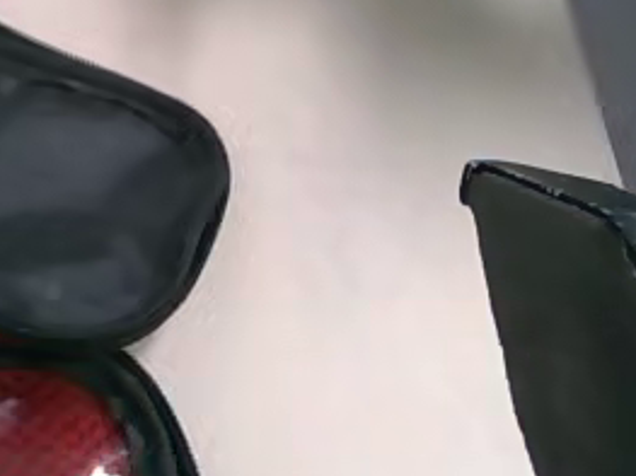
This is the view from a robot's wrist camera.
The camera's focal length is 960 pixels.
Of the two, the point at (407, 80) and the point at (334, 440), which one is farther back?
point at (407, 80)
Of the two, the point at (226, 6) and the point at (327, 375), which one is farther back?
point at (226, 6)
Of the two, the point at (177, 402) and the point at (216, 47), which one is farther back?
point at (216, 47)
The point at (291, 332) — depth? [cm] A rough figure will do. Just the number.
25
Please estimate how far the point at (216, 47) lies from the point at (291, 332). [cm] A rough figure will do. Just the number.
12
